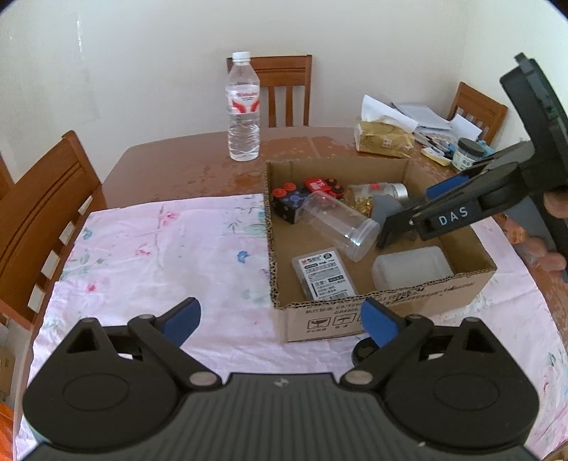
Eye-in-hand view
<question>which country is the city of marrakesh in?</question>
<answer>morocco</answer>
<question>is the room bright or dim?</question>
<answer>bright, evenly lit</answer>
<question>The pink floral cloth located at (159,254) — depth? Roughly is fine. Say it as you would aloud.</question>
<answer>Thirteen inches.</answer>
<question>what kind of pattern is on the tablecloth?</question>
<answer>small scattered flowers</answer>
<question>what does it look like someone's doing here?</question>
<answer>handling items in an open box</answer>
